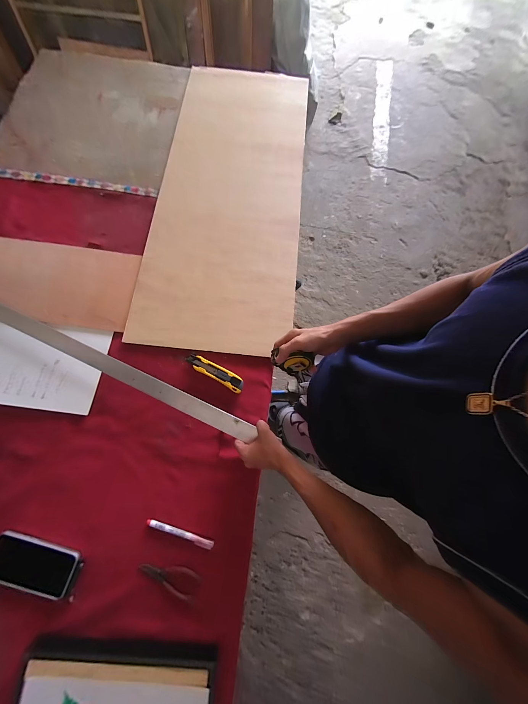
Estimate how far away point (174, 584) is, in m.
0.47
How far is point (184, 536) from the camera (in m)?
0.49
